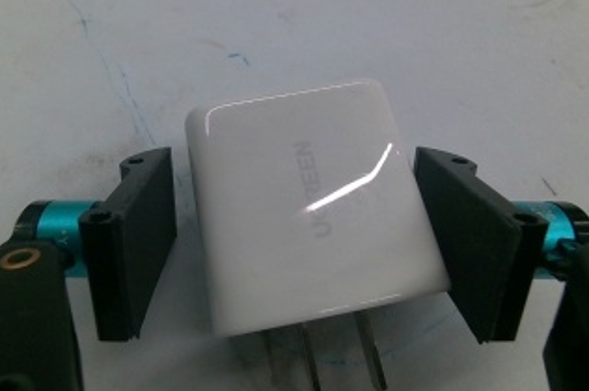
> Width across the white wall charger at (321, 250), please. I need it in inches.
1.7 in
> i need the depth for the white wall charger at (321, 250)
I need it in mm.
79 mm
